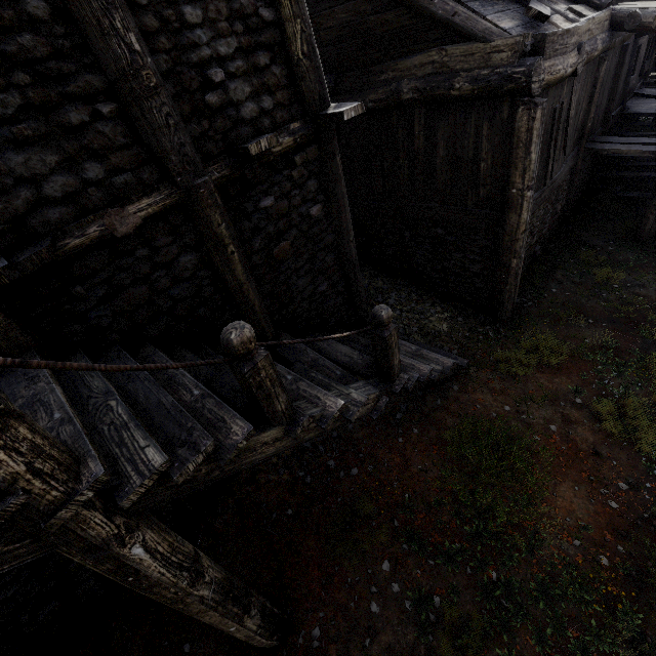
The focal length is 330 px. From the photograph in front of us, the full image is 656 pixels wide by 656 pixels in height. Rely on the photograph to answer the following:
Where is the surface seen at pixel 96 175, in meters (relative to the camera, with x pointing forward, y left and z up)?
(3.35, 2.36, 1.56)

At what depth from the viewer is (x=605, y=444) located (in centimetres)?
572

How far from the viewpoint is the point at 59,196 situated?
3197mm

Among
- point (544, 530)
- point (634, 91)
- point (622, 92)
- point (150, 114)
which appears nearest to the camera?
point (150, 114)

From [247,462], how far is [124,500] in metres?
1.09

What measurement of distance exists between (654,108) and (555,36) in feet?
32.2

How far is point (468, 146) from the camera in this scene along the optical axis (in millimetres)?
6652

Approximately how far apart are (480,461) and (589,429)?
2.10 m

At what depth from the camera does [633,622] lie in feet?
13.4

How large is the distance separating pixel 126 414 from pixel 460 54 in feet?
25.6

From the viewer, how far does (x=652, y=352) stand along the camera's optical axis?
6594 millimetres

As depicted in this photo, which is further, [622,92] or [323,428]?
[622,92]

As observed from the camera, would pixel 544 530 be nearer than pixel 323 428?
No

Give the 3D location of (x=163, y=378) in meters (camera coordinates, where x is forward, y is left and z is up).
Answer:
(3.59, 1.80, -0.55)

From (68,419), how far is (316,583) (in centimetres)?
443

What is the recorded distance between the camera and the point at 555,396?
6574 mm

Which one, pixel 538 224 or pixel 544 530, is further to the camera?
pixel 538 224

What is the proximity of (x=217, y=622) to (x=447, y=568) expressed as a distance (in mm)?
3295

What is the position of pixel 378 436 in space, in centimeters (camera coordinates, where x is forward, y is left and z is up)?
(648, -100, -214)

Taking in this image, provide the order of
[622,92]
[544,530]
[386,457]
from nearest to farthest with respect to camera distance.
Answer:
[544,530], [386,457], [622,92]

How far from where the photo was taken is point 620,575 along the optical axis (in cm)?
444

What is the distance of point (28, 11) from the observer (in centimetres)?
274

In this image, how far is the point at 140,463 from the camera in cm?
230
